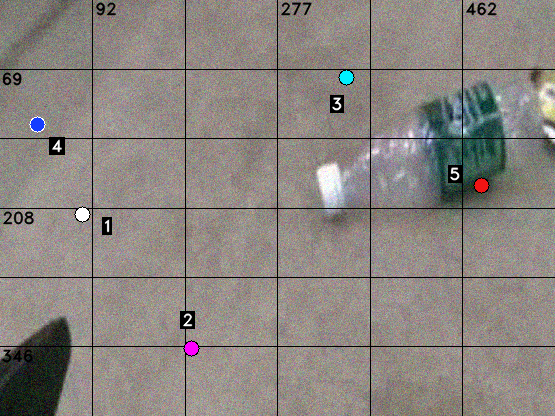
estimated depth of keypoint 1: 585mm
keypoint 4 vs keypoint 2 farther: Keypoint 4
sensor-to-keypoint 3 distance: 647mm
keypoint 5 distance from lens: 504mm
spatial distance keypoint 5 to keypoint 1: 359mm
